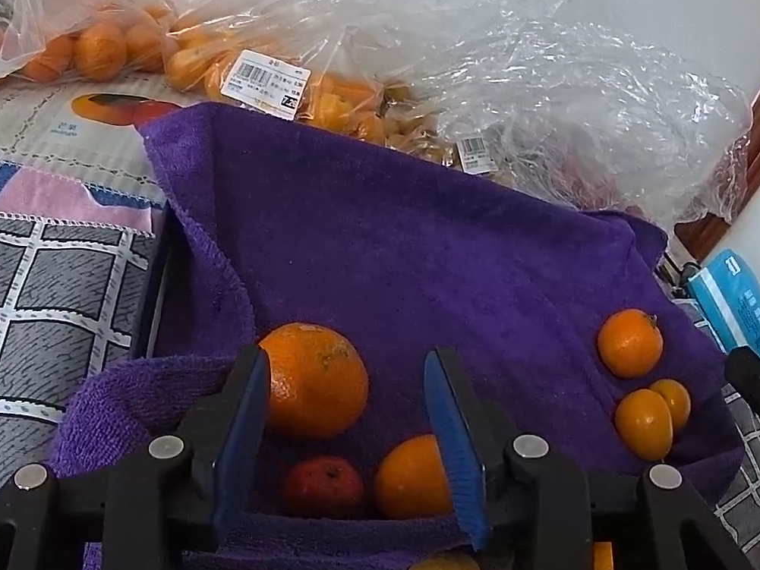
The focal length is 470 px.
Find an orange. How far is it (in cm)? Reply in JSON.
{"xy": [319, 378], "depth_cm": 13.9}
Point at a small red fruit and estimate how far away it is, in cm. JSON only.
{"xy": [319, 488], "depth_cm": 12.1}
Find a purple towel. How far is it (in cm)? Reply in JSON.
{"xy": [302, 224], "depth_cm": 23.6}
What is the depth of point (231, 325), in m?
0.161
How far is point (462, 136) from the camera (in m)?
0.309
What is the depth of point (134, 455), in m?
0.072
